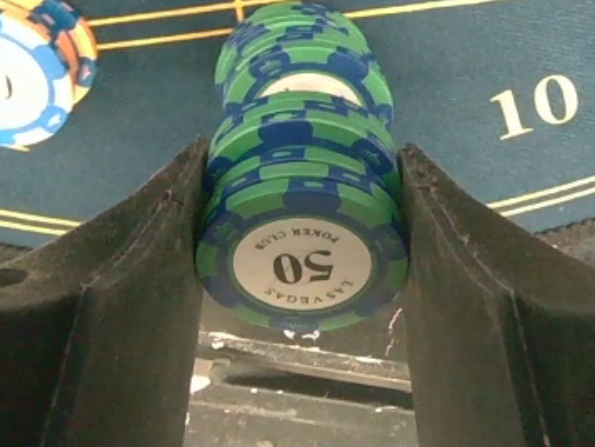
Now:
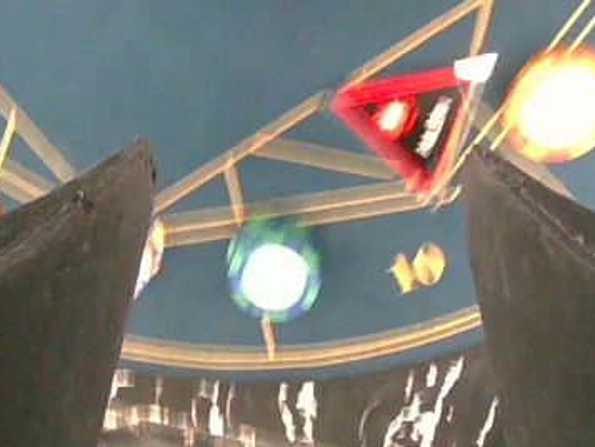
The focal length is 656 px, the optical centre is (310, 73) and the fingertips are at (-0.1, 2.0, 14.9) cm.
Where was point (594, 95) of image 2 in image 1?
out of view
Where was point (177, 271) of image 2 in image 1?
[118, 95]
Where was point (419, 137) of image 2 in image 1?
out of view
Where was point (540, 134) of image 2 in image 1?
out of view
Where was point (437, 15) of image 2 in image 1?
out of view
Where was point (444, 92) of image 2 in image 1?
out of view
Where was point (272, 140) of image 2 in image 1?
out of view
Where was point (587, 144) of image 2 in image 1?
out of view
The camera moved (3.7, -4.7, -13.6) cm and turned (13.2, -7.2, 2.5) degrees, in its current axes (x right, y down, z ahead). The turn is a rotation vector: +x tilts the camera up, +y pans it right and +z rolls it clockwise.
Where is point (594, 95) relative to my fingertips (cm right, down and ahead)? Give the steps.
Same point in image 1: out of view, so can't triangulate
Depth ≈ 24.2 cm
Right of the camera = (x - centre x) * depth / focal length = (594 - 310) * 24.2 / 656 = 10.5 cm
Down from the camera = (y - centre y) * depth / focal length = (95 - 73) * 24.2 / 656 = 0.8 cm
Offset = (right, down, depth) - fingertips = (10.5, 0.8, 24.2) - (-0.1, 2.0, 14.9) = (10.6, -1.2, 9.3) cm
If I closed now, would that point be between the fingertips? no
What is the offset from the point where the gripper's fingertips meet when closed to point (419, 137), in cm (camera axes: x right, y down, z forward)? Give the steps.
Same point in image 1: out of view, so can't triangulate
Depth ≈ 27.0 cm
Right of the camera = (x - centre x) * depth / focal length = (419 - 310) * 27.0 / 656 = 4.5 cm
Down from the camera = (y - centre y) * depth / focal length = (137 - 73) * 27.0 / 656 = 2.6 cm
Offset = (right, down, depth) - fingertips = (4.5, 2.6, 27.0) - (-0.1, 2.0, 14.9) = (4.6, 0.6, 12.1) cm
If I closed now, would that point be between the fingertips? no
